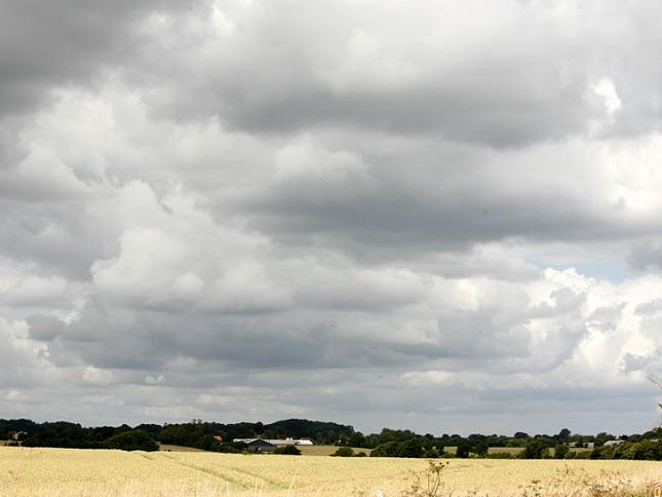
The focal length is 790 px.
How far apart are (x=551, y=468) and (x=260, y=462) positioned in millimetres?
28491

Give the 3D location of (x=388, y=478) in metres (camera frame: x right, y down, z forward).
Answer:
(4.10, 16.35, 56.36)

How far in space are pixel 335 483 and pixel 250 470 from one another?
66.5 ft

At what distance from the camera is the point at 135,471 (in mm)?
62636

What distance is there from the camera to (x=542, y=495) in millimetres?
15060

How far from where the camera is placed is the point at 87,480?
55160 millimetres

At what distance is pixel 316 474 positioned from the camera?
6299 centimetres

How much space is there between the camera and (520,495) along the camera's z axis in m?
16.0

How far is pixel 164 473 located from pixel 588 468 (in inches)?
1373

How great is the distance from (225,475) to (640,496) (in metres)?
43.5

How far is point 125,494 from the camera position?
17.6 meters

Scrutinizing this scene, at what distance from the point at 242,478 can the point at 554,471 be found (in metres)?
25.8

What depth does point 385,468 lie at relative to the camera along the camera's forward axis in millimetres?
72421

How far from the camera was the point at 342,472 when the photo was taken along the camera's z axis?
214ft

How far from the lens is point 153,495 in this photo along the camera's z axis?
1831cm

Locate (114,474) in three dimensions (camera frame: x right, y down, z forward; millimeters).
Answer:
(-16034, 16773, 59163)

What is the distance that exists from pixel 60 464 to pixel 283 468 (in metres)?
19.6

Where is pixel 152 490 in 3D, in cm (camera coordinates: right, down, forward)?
(-504, 682, 2250)
